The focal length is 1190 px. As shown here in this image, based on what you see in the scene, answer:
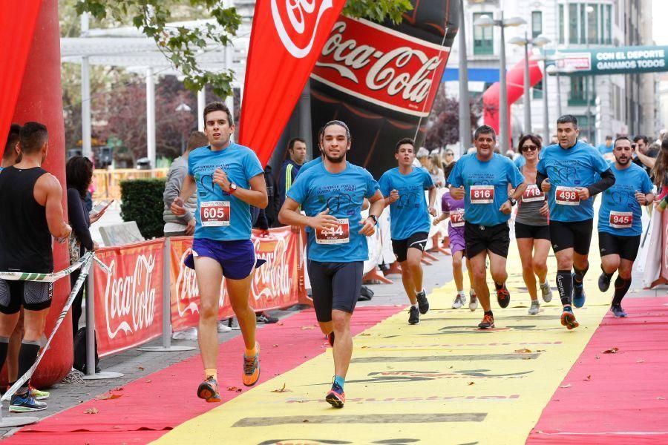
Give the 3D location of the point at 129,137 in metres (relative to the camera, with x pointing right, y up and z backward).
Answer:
(-10.49, 4.36, -60.84)

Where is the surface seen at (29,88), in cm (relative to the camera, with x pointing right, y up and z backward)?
(-230, 101, -895)

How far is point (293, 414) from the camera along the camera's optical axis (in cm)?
754

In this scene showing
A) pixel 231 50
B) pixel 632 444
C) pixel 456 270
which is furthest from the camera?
pixel 231 50

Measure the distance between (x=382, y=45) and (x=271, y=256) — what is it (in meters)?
4.58

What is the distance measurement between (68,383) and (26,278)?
168 centimetres

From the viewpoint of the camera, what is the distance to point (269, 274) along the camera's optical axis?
45.2 feet

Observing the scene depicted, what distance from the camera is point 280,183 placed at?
14406mm

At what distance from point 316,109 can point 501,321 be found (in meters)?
5.90

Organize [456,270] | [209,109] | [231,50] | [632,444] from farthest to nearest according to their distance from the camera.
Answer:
[231,50] → [456,270] → [209,109] → [632,444]

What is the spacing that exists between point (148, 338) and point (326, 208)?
330 cm

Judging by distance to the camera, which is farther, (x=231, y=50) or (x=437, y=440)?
(x=231, y=50)

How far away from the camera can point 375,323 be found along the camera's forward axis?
1280 cm

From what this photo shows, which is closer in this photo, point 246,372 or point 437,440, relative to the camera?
point 437,440

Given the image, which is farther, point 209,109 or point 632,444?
point 209,109

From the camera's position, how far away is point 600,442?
247 inches

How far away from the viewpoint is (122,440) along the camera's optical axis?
22.9 feet

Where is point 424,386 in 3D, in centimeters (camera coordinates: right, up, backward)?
(64, -117, -845)

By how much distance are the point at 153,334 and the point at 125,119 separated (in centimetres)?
5043

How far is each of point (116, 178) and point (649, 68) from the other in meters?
37.4

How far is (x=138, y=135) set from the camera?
61281 millimetres

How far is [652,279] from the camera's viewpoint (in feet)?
51.3

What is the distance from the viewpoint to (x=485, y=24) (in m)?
31.9
